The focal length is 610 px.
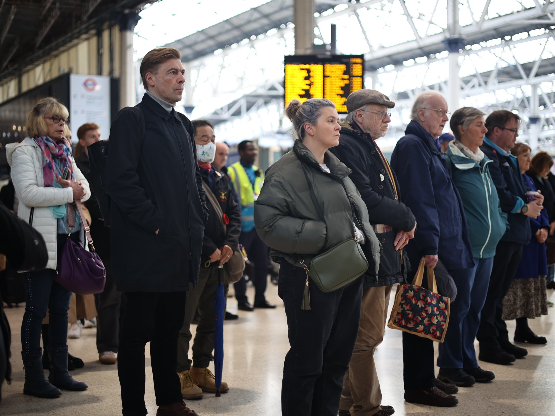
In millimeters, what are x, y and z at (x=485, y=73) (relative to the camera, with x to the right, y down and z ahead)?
(8460, -5445, 24854)

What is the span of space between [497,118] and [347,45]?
52.1 feet

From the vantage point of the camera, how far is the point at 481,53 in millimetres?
21927

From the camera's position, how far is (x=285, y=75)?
24.4ft

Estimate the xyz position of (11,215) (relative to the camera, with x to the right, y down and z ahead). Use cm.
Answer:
(-91, 2, 208)

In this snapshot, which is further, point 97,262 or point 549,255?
point 549,255

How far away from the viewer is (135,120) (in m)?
2.84

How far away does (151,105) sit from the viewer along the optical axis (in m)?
2.94

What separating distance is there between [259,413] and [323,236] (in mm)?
1308

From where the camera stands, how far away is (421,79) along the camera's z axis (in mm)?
22417

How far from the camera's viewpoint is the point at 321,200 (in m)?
2.63

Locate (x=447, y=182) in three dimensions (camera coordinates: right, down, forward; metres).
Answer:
(1.01, -0.15, 3.64)

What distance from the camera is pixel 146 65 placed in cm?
297

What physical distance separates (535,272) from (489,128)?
141cm

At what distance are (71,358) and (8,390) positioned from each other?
649 millimetres

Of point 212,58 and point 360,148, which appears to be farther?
point 212,58

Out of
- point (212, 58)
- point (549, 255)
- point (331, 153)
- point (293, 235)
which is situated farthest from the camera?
point (212, 58)

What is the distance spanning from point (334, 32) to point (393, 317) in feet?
18.8

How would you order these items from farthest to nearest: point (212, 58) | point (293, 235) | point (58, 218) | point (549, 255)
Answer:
point (212, 58) > point (549, 255) > point (58, 218) > point (293, 235)

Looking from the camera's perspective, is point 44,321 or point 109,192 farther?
point 44,321

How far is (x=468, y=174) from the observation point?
408 cm

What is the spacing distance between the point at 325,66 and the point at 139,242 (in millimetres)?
5232

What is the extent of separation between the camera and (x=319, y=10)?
16865mm
